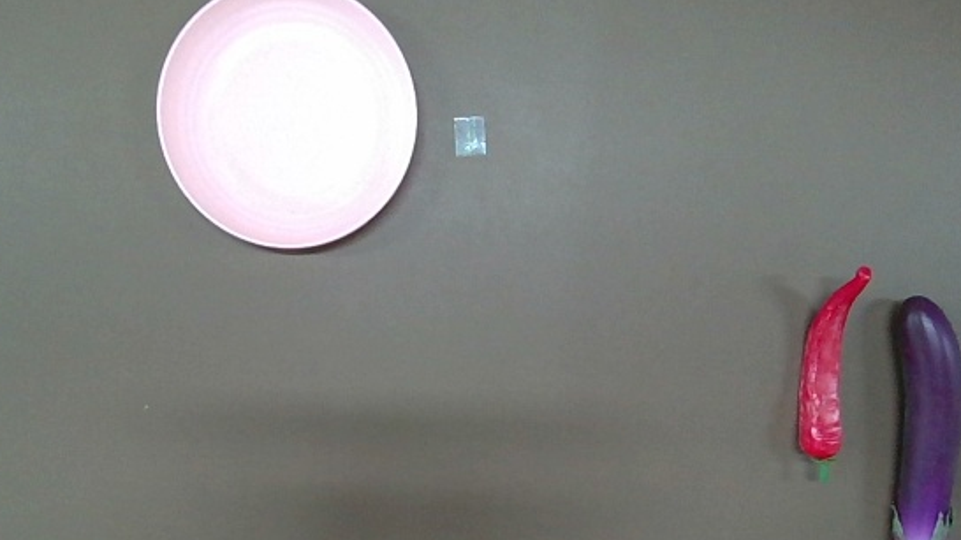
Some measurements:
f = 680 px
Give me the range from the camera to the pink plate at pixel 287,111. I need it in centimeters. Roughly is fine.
It's about 53 cm away.
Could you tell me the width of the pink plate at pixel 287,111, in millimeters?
Around 199 mm across.
